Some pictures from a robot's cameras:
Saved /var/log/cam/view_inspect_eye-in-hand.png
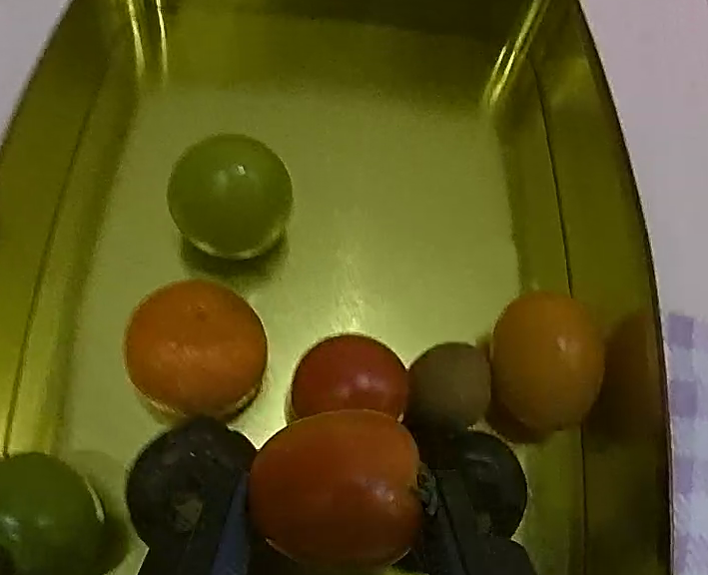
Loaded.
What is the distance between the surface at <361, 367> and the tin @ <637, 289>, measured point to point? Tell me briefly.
Close to 3.1 in.
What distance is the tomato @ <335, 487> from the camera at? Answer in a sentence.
I'd say 3.9 in.
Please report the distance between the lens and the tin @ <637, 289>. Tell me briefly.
6.1 in.
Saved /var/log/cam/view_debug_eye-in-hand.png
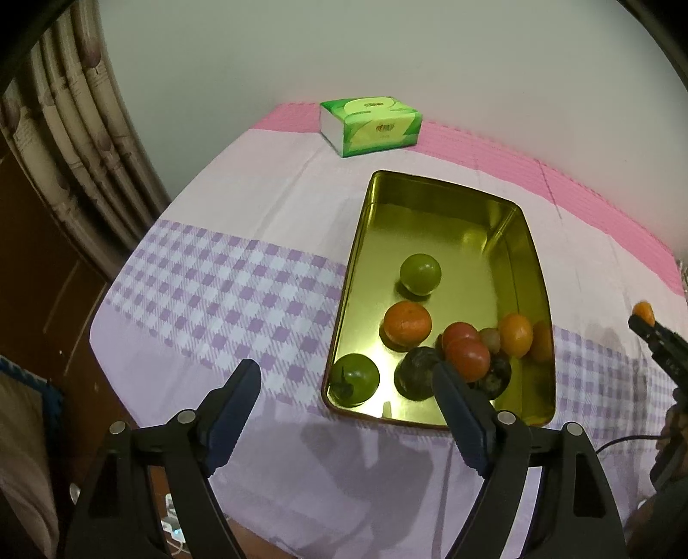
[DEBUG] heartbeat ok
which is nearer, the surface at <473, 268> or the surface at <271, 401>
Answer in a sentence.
That would be the surface at <271, 401>.
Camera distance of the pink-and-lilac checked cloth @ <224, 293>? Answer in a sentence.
It's about 9.3 in away.
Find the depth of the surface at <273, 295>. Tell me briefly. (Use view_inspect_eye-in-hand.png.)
7.4 in from the camera.
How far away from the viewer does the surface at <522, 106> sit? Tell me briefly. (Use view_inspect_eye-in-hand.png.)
About 9.2 in.
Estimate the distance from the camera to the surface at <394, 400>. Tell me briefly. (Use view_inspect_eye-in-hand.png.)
Somewhere near 6.0 in.
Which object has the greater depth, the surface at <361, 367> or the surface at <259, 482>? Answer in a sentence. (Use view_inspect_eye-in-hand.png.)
It would be the surface at <361, 367>.
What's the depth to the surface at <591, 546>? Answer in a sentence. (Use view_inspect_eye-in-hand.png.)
I'd estimate 6.2 in.
